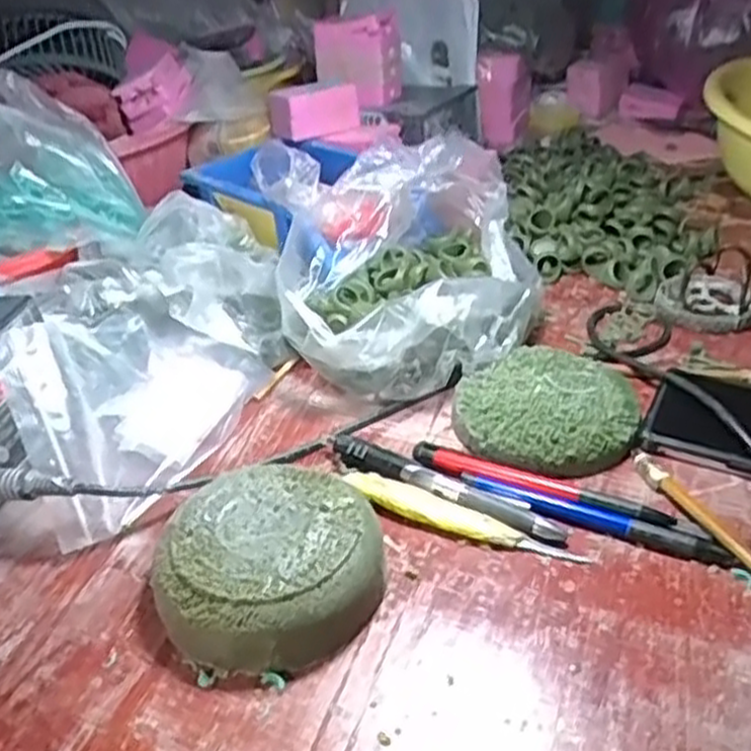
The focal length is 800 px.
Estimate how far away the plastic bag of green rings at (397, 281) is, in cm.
55.4
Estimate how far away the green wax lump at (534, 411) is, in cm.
47.7
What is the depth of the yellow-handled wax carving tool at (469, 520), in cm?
41.5
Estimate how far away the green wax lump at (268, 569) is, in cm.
37.6
